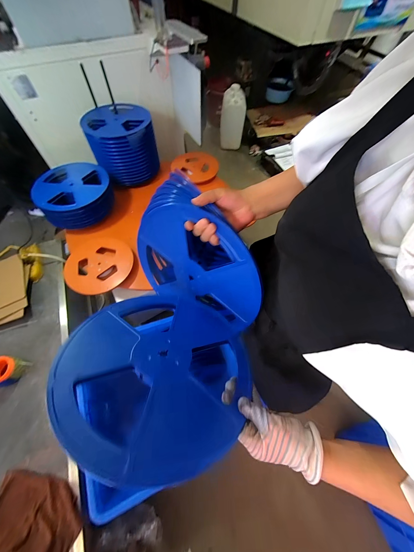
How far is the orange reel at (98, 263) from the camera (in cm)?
88.2
